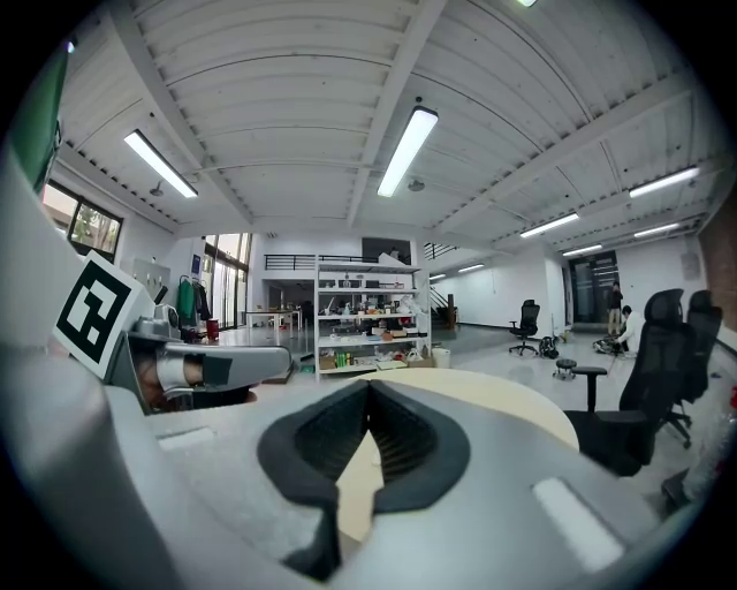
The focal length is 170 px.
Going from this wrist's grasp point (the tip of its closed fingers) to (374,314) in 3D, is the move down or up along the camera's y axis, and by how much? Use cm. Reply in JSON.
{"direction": "down", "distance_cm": 27.3}

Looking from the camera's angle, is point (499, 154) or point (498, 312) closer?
point (499, 154)

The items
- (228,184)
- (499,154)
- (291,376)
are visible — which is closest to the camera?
(499,154)

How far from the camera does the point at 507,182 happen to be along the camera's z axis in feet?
5.790

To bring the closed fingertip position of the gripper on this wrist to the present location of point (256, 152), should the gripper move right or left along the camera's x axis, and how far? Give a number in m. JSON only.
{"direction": "left", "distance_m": 1.291}

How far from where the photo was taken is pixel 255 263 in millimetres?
5247

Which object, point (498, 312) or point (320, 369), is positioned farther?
point (498, 312)

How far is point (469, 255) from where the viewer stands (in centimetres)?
486.4

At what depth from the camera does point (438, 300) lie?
6095 millimetres

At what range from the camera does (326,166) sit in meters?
1.827

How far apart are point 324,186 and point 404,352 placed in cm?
294.7

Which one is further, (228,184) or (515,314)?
(515,314)

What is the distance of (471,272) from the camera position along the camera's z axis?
18.426 feet

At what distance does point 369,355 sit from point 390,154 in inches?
122.10

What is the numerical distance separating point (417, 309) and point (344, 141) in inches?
100.63

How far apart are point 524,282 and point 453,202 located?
11.759 feet

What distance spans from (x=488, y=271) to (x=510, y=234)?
1747 millimetres

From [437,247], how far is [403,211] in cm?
346.5

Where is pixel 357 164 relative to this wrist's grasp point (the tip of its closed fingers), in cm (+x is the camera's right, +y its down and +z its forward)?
(-14.7, -152.1, 158.2)

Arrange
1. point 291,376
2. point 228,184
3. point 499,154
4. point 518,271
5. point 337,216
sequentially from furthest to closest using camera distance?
point 518,271 > point 337,216 > point 291,376 > point 228,184 > point 499,154

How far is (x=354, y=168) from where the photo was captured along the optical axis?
1.901 meters

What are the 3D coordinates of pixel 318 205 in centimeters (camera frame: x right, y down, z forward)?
(-90.2, -150.9, 270.5)

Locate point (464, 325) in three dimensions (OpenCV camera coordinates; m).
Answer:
(3.584, 1.214, 6.123)

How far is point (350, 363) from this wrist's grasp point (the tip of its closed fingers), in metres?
2.799

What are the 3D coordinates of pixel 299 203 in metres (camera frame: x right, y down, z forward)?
(-1.193, -1.519, 2.592)

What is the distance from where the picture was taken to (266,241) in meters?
5.419

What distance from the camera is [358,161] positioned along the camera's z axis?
1791mm
